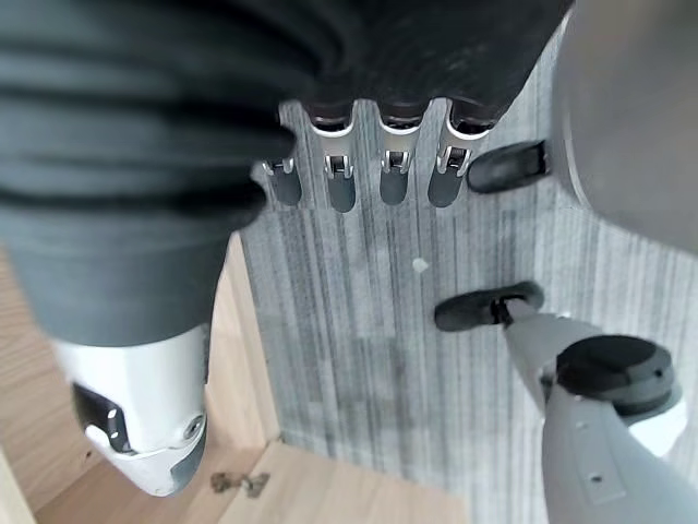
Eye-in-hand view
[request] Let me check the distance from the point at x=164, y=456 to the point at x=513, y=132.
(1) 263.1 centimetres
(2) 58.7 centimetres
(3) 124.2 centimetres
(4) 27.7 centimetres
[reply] 2
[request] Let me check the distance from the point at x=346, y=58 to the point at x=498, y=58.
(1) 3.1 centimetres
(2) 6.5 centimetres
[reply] 1
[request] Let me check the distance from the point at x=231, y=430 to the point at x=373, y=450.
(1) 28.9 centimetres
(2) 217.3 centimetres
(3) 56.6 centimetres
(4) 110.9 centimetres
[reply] 1
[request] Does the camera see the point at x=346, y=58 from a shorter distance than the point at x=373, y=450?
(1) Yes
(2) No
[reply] 1
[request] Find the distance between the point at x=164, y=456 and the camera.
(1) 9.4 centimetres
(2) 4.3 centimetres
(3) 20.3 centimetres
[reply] 1
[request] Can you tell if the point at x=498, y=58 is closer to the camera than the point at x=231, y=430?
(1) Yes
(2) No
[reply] 1
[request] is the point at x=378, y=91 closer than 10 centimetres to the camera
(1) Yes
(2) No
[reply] 1
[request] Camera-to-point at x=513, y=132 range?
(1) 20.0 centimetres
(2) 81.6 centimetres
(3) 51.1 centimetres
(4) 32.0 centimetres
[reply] 3
